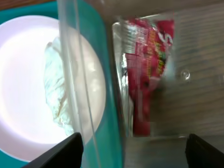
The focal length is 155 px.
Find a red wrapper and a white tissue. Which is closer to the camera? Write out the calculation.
Red wrapper: at (147, 71), depth ~ 16.6 cm
White tissue: at (59, 93), depth ~ 20.1 cm
Depths: 16.6 < 20.1
Closer to the camera: red wrapper
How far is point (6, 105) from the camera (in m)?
0.213
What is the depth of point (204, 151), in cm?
7.1
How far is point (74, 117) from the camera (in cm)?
19.2
